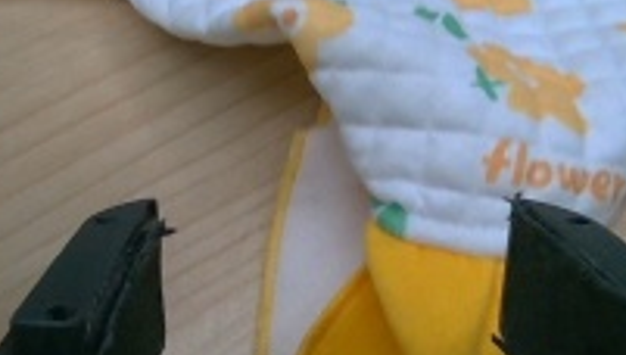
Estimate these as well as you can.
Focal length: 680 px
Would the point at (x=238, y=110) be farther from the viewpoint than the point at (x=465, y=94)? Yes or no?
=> Yes.
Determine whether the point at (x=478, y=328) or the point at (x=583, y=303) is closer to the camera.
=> point at (x=583, y=303)
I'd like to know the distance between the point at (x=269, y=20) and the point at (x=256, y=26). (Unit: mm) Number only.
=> 5
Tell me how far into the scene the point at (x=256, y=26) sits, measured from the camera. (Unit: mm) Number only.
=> 154
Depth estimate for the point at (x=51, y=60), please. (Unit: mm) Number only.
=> 192
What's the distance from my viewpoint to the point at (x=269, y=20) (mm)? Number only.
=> 150
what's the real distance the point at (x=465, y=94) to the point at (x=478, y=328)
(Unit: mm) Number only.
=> 46
